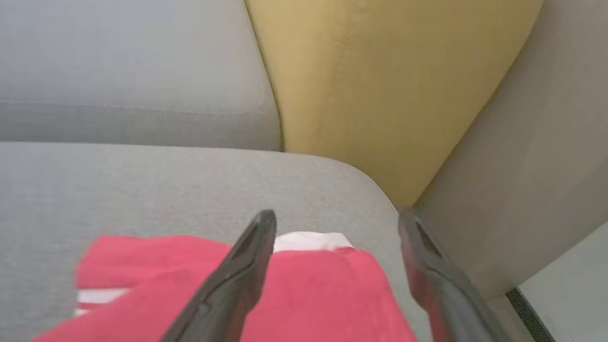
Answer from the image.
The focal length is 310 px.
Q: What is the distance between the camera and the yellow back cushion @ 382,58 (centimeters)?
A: 38.6 centimeters
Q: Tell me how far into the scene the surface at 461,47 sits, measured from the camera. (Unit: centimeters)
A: 39.7 centimeters
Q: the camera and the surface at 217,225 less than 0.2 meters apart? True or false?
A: false
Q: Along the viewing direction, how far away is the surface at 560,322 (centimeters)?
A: 58.2 centimeters
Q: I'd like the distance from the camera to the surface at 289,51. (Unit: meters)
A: 0.508 meters
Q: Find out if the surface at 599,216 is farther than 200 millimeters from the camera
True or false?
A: true
